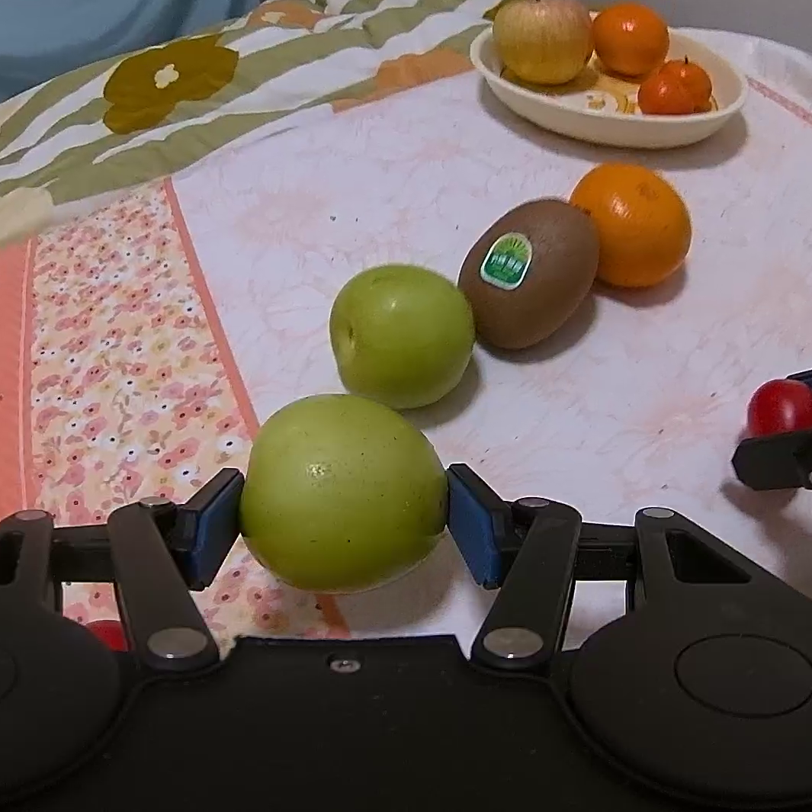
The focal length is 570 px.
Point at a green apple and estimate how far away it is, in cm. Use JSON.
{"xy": [344, 500], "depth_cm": 12.3}
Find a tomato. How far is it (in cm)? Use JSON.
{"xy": [784, 404], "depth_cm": 14.6}
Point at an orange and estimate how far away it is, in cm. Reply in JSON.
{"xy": [640, 218], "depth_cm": 20.7}
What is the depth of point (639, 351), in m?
0.213
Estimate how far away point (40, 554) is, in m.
0.080
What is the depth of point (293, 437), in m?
0.132
